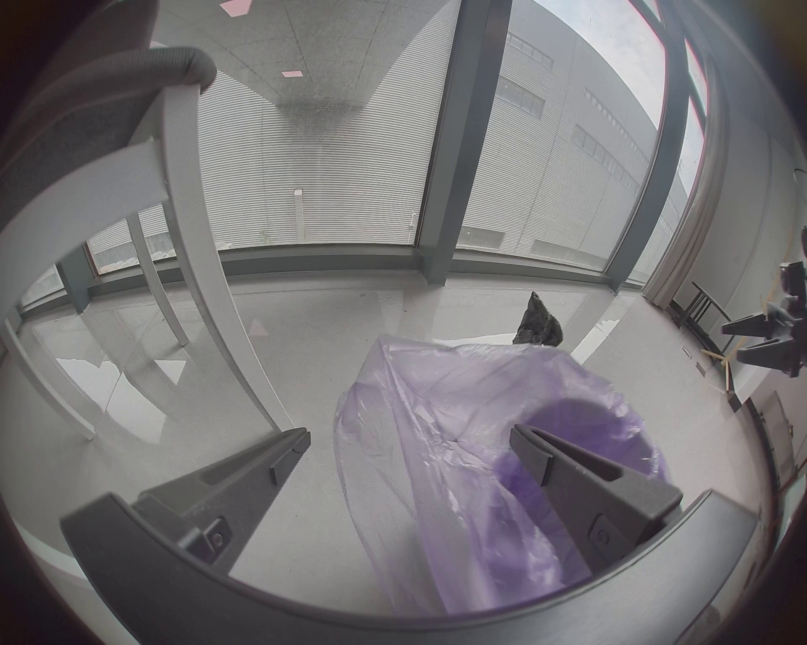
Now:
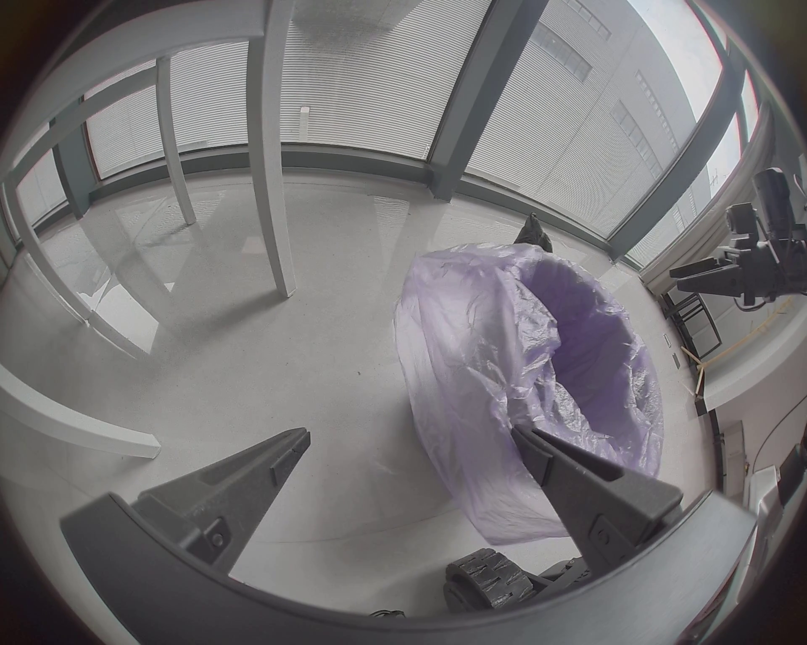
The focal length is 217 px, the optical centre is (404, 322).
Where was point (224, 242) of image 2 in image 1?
[219, 369]
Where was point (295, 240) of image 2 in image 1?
[291, 364]
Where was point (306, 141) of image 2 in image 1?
[293, 242]
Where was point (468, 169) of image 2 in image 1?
[457, 245]
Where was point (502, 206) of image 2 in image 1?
[494, 274]
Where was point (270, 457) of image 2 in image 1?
on the gripper
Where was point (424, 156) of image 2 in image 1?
[411, 241]
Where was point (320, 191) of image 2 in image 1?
[311, 298]
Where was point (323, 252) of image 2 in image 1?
[320, 375]
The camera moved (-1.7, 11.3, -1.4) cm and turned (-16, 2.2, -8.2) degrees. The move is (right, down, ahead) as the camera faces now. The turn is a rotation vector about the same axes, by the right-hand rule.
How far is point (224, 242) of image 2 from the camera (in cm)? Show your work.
Same point in image 1: (219, 369)
Lens distortion: too large to triangulate
Depth ≈ 36.8 cm
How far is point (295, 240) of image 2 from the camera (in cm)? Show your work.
Same point in image 1: (291, 364)
Lens distortion: too large to triangulate
Depth ≈ 42.1 cm
